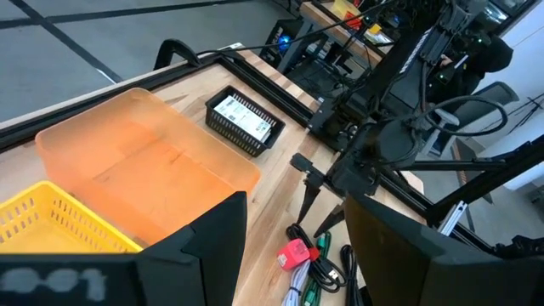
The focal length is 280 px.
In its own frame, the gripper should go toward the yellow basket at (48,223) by 10.8 inches left and 5.1 inches down.
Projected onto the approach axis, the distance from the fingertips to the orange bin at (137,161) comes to 12.3 inches.
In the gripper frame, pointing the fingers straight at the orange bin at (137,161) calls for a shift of 9.0 inches left and 4.0 inches down.
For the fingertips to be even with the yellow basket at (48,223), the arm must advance 6.9 inches.
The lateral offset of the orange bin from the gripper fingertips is 9.0 inches left.
